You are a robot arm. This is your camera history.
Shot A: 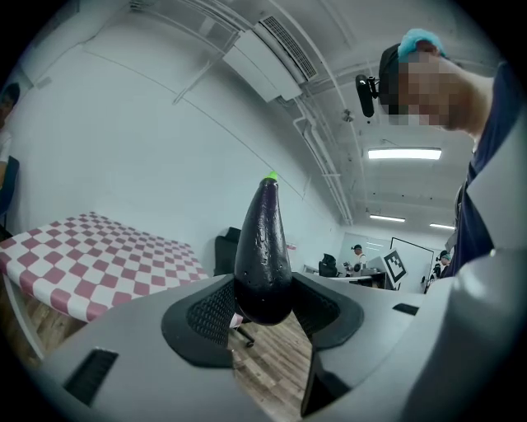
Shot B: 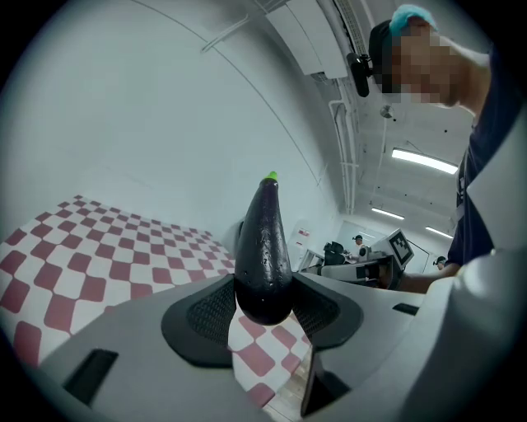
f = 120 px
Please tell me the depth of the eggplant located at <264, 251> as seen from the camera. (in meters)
0.1 meters.
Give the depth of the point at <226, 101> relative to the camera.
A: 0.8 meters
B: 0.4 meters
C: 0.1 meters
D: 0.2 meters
A
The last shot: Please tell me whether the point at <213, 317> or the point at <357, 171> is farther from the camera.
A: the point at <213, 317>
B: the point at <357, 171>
B
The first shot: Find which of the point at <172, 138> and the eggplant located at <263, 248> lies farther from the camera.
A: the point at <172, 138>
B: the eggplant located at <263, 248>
A
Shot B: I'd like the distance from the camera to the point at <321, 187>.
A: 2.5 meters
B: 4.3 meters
A
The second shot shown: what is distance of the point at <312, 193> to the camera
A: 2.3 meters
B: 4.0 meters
A
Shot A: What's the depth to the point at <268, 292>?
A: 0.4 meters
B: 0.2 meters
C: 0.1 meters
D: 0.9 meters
C
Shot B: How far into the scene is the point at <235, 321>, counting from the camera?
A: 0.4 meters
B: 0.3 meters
B
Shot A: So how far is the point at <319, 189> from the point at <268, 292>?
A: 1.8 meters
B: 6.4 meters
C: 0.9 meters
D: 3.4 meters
D
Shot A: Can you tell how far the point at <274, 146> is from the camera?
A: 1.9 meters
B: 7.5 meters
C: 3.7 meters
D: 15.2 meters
A
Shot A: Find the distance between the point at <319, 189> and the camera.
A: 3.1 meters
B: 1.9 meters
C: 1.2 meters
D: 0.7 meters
A
